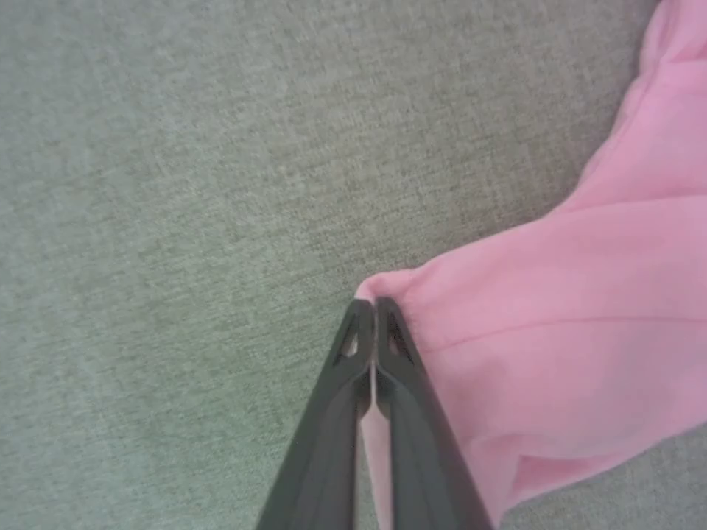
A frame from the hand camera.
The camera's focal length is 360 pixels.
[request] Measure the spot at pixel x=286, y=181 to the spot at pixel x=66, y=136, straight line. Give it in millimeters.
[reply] 65
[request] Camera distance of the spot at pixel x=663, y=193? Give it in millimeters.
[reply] 90
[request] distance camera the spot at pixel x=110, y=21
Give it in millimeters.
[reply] 105
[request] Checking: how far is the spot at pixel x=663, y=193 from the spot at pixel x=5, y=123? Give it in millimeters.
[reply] 189
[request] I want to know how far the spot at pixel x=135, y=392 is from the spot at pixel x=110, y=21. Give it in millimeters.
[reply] 107
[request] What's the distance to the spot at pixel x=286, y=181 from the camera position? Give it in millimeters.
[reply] 100
